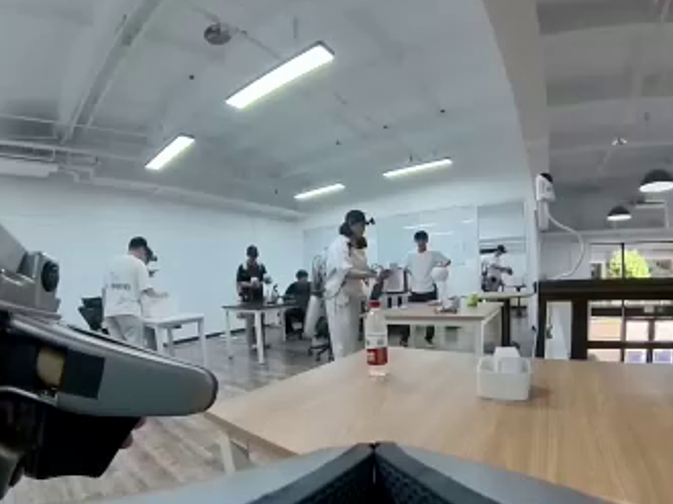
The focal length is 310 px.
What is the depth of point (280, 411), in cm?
65.5
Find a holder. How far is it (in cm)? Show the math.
Position in the image: (502, 380)
Endpoints: (478, 373), (529, 373)
Apparent span = 529 - 478 = 51 px
Physical span ≈ 11.7 cm
Distance = focal length · physical span / apparent span = 310 · 11.7 / 51 = 71.1 cm
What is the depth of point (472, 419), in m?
0.58
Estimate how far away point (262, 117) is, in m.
4.08
